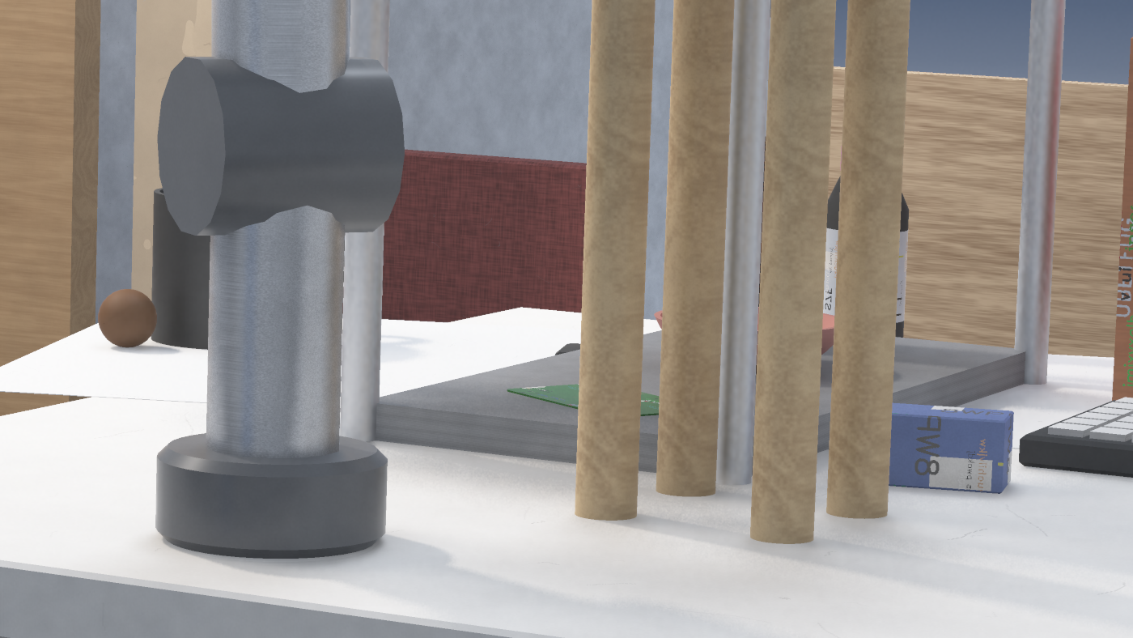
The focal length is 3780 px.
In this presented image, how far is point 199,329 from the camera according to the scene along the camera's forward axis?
1933mm

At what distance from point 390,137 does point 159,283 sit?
0.574 metres

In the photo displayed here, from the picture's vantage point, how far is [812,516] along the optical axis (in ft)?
4.787

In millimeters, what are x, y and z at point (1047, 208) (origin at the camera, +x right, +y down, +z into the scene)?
(241, -55, 1896)

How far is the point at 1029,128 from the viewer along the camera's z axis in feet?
6.215

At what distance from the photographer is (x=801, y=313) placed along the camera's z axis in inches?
56.78

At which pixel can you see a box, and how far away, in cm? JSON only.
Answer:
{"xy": [951, 448], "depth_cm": 158.4}

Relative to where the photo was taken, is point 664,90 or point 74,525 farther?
point 664,90

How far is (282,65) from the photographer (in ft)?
4.536

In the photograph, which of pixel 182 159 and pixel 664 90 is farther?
pixel 664 90

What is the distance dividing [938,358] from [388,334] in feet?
1.028

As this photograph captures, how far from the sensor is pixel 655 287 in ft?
24.748

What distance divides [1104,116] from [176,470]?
1.077 metres

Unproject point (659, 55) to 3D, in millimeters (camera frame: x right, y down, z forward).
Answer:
(185, -520, 7475)

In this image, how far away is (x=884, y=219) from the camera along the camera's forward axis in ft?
4.916

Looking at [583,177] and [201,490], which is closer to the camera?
[201,490]

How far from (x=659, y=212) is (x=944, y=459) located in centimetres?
594.9

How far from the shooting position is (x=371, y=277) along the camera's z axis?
165.1cm
